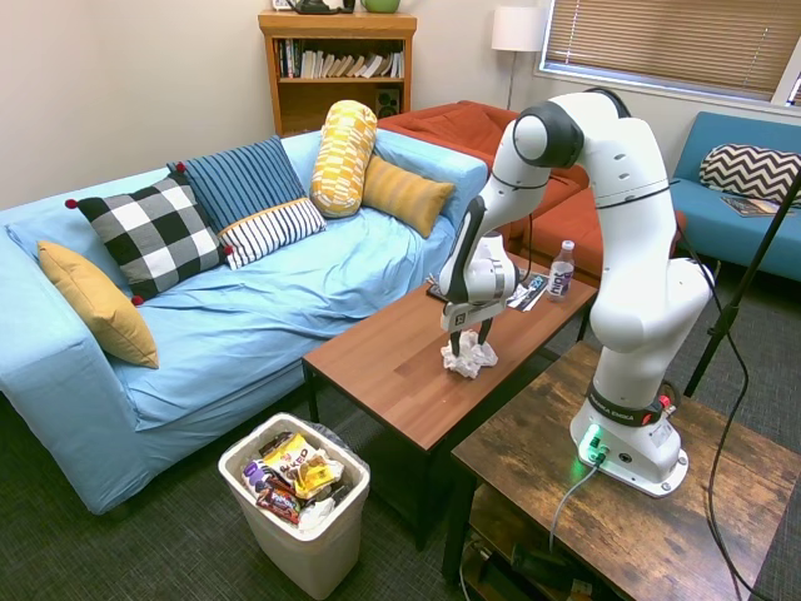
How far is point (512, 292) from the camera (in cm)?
112.1
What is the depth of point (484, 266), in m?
1.102
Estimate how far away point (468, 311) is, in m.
1.256
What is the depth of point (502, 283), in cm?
109.8
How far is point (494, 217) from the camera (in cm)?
98.5
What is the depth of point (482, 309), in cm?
128.2
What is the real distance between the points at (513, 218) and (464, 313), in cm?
33.4
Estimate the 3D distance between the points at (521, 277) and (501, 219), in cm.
18.2
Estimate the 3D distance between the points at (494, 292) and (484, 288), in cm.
2.9
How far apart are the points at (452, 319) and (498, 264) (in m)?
0.198
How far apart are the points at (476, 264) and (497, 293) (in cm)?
9.8
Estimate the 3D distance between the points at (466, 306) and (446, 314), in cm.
14.1
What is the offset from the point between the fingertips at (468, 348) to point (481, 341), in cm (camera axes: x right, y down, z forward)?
3.6, -2.0, 1.2
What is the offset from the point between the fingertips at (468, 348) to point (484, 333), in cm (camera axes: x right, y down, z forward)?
4.3, -4.2, -1.1
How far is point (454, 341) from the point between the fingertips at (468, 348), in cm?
7.3
